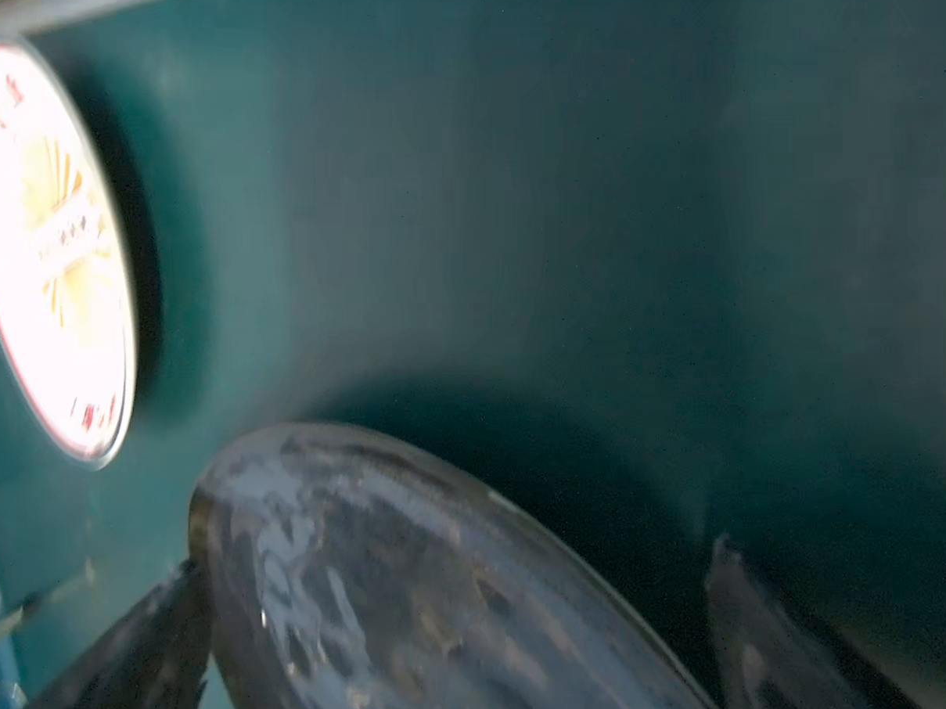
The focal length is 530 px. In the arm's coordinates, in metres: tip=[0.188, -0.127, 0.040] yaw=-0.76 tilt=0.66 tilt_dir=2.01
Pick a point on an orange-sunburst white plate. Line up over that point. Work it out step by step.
Orange-sunburst white plate: at (49, 250)
Where the gripper would land: (533, 495)
Gap right in the image: about -0.259 m
Gap up in the image: about 0.027 m
Image right, in the arm's axes = (cos(yaw), sin(yaw)) = (cos(-0.76), sin(-0.76)) = (0.725, -0.689)
Image up, in the arm's axes = (-sin(yaw), cos(yaw)) = (0.689, 0.725)
Move = gap right * image right + gap up * image up = -0.259 * (0.725, -0.689) + 0.027 * (0.689, 0.725) = (-0.169, 0.198) m
Target = tip + move = (0.188, -0.127) + (-0.169, 0.198) = (0.019, 0.071) m
Distance to move = sqrt((-0.169)^2 + 0.198^2) = 0.260 m
Lined up to begin with (within 0.02 m)? 0.260 >= 0.02, so no
